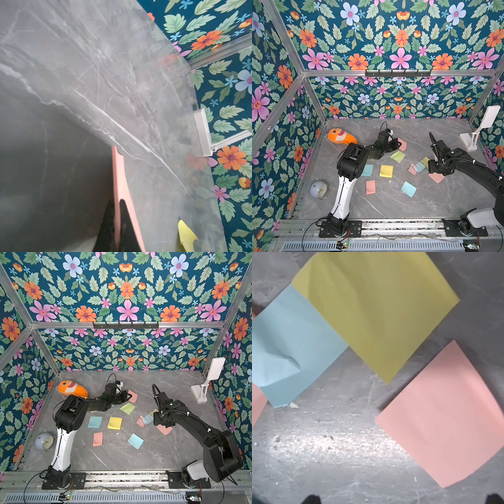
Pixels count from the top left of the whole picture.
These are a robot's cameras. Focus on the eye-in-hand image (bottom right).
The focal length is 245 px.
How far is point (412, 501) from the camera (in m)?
0.18
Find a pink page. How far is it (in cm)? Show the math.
Position in the image: (447, 417)
Edge pixels: (413, 378), (478, 468)
Apparent span = √((478 − 413)² + (468 − 378)²) = 111 px
Actual span ≈ 7.6 cm
Depth = focal length × actual span / apparent span = 245 × 7.6 / 111 = 16.8 cm
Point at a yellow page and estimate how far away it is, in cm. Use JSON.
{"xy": [375, 288], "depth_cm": 14.9}
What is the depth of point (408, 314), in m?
0.15
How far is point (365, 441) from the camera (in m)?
0.18
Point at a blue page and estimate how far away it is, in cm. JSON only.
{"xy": [281, 349], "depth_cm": 15.7}
